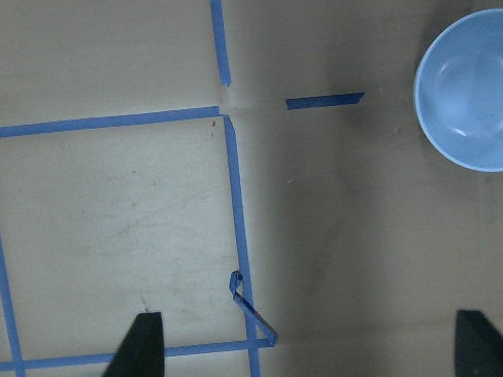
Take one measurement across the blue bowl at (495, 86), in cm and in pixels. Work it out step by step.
Physical size ≈ 13.6 cm
Edge pixels: (495, 9), (495, 171)
Apparent size = 171 - 9 = 162 px
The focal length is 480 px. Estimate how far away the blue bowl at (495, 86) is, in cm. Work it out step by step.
Depth = focal length · physical size / apparent size = 480 · 13.6 / 162 = 40.3 cm
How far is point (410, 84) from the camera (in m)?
0.45
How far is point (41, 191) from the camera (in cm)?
46.0
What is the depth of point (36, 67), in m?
0.44
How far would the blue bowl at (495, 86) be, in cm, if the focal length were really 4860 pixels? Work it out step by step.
Depth = focal length · physical size / apparent size = 4860 · 13.6 / 162 = 408.0 cm
